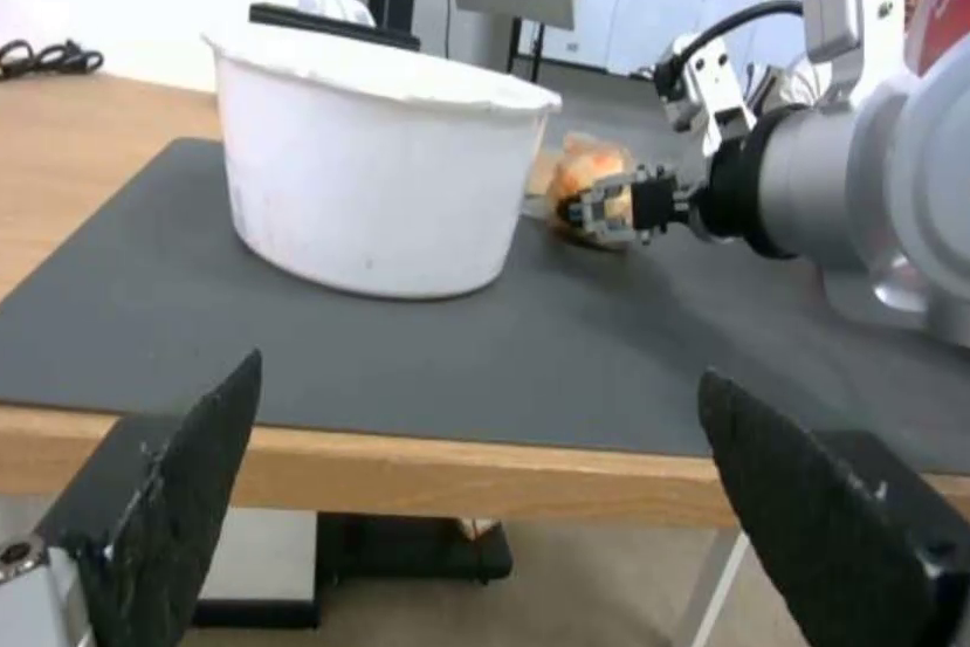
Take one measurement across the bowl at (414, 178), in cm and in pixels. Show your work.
True span ≈ 18.7 cm
Opposite edges: (223, 136), (522, 202)
Span in the image = √((522 - 223)² + (202 - 136)²) = 306 px
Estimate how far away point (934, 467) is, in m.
0.316
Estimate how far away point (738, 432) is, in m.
0.112
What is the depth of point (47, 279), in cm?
30.3
